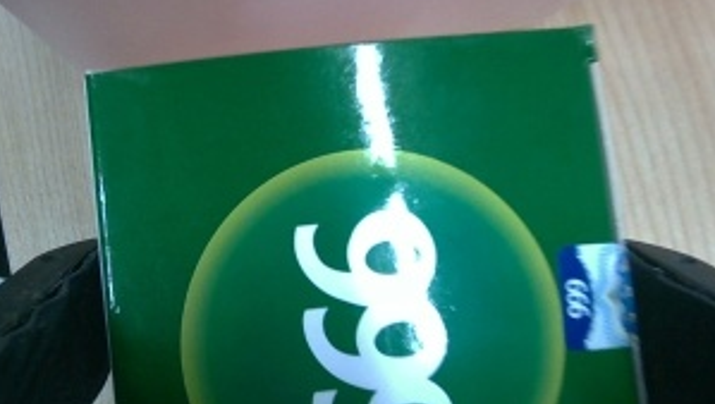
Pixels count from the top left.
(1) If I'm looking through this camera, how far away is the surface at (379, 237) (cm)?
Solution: 7.8
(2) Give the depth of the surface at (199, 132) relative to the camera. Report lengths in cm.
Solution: 7.8
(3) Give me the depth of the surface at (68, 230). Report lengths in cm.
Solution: 13.8
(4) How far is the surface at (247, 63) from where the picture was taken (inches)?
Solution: 3.1
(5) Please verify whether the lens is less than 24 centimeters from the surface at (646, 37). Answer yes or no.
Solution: yes
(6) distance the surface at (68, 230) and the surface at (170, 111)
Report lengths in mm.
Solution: 83
